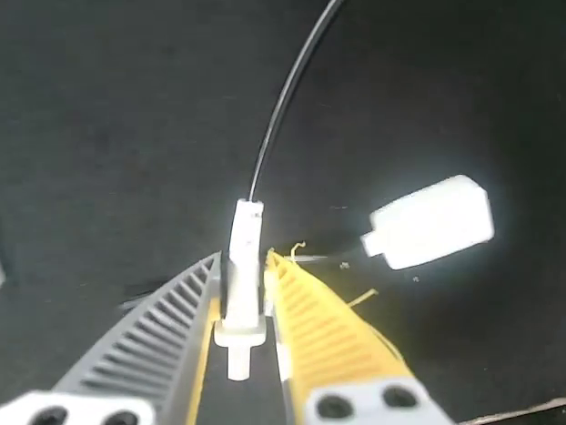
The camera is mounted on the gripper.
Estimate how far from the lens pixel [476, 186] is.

roughly 20.1 cm

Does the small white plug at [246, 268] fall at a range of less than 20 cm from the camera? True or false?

true

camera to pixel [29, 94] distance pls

roughly 18.6 cm

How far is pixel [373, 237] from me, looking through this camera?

roughly 21.6 cm

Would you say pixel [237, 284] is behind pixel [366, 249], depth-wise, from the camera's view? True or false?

false

